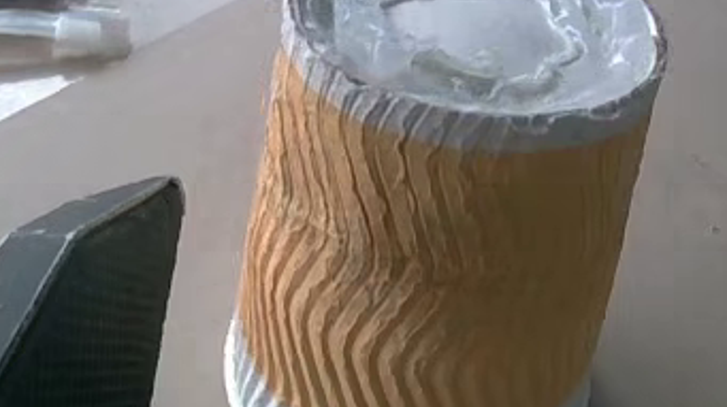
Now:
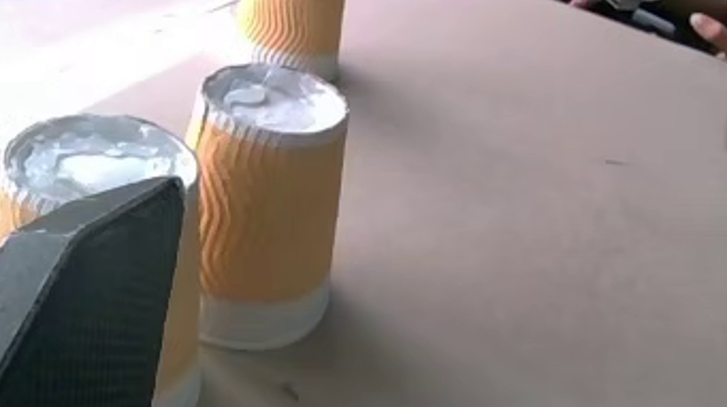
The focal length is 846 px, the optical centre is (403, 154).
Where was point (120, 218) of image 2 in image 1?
on the gripper
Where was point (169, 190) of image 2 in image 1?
on the gripper
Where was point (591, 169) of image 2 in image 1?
out of view
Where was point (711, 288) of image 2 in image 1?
out of view
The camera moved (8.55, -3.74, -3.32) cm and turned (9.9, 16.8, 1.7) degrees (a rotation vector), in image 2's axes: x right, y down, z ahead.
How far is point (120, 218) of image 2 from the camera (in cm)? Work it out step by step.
In image 1: it moves with the camera, so can't triangulate
Estimated depth ~ 8.1 cm
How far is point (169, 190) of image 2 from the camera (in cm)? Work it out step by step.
In image 1: it moves with the camera, so can't triangulate
Estimated depth ~ 9.9 cm
